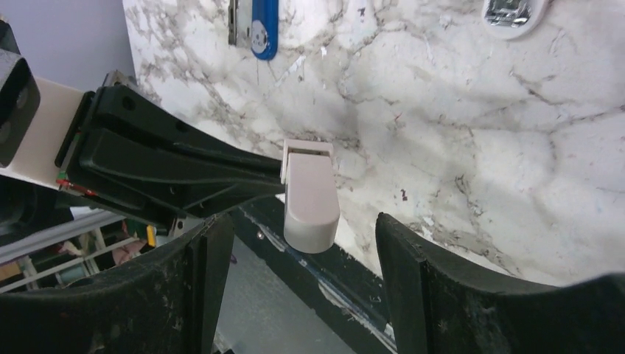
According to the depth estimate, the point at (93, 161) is 6 in from the camera.
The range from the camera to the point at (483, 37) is 7 in.
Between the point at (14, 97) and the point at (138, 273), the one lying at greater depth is the point at (14, 97).
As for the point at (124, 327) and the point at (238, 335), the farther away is the point at (238, 335).
